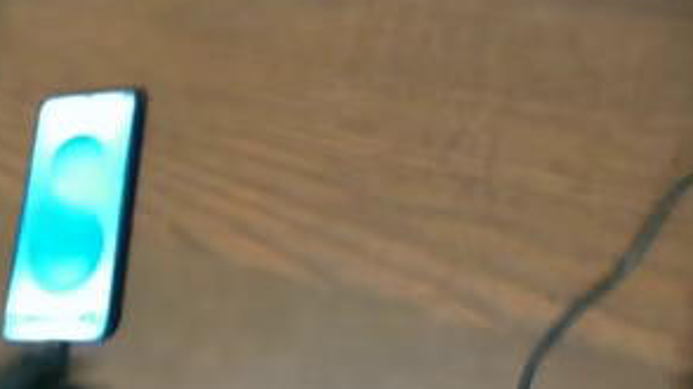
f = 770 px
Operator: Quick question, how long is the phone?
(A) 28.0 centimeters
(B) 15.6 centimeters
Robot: B
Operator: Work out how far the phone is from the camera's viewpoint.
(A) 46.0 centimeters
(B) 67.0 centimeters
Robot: A
